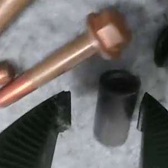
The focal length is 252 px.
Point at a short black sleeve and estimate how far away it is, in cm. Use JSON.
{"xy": [115, 106], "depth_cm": 11.2}
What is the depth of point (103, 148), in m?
0.150
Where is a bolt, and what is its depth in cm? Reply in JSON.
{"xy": [73, 55], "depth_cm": 10.4}
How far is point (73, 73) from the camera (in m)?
0.123
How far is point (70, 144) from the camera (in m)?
0.150
